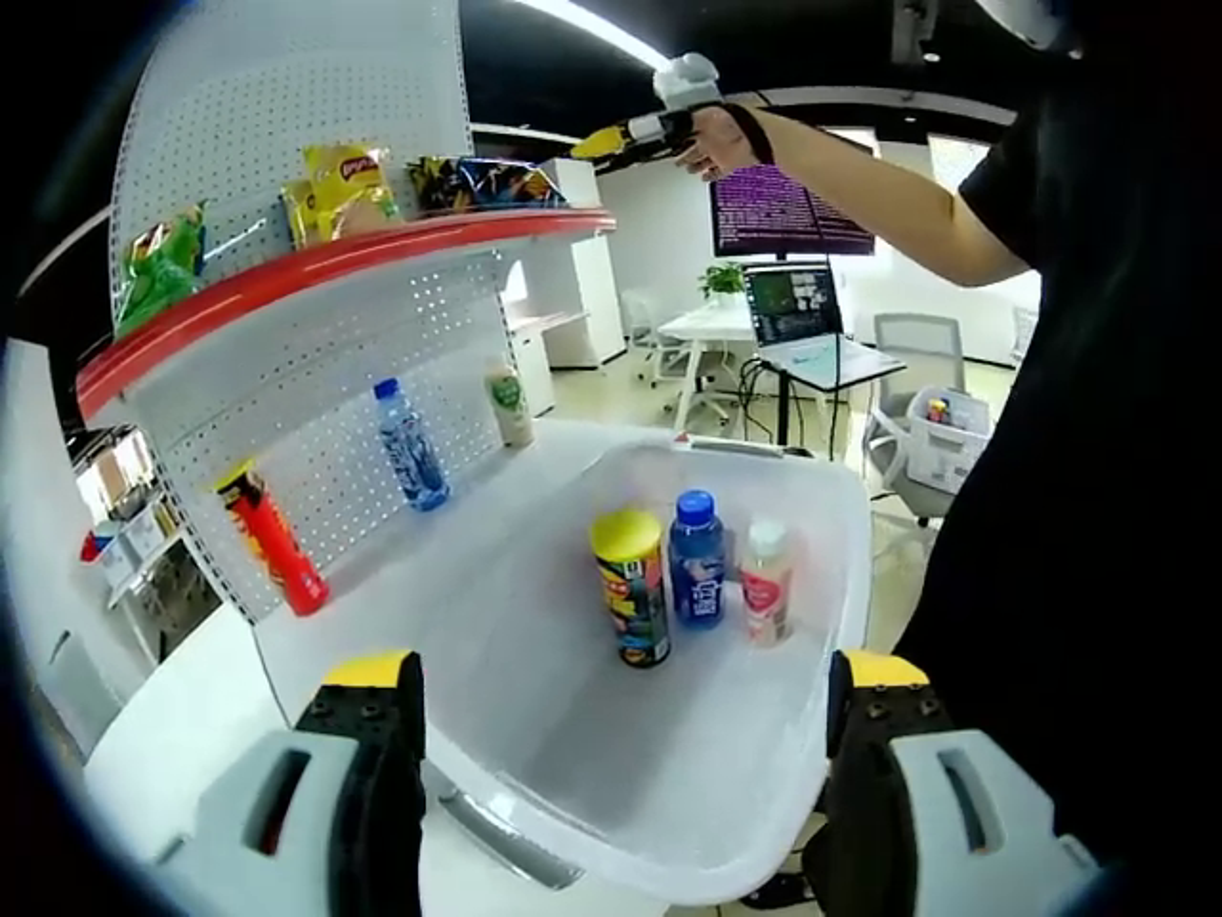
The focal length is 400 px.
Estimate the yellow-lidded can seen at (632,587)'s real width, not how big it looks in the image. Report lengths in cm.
6.2cm
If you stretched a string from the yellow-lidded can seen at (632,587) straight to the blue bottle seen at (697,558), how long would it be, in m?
0.085m
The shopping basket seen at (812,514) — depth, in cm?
40.7cm
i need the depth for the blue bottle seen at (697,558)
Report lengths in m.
0.426m
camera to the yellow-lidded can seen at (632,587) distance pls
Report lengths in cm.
38.4cm
